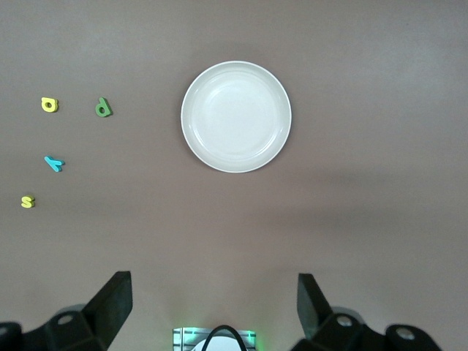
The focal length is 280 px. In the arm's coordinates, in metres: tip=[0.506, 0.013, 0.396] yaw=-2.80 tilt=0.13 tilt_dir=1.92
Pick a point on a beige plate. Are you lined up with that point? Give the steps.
Beige plate: pixel (236, 118)
Where the gripper would land: (227, 157)
Gap right in the picture ≈ 0.019 m
Gap up in the picture ≈ 0.074 m
Picture right, in the arm's axes = (cos(yaw), sin(yaw)) = (cos(-2.80), sin(-2.80)) = (-0.942, -0.335)
Picture up, in the arm's axes = (-sin(yaw), cos(yaw)) = (0.335, -0.942)
Move = gap right × picture right + gap up × picture up = 0.019 × (-0.942, -0.335) + 0.074 × (0.335, -0.942) = (0.007, -0.076) m
Goal = tip + move = (0.506, 0.013) + (0.007, -0.076) = (0.513, -0.063) m
Distance to move = √(0.007² + (-0.076)²) = 0.076 m
Lined up (within 0.02 m)? 0.076 ≥ 0.02, so no
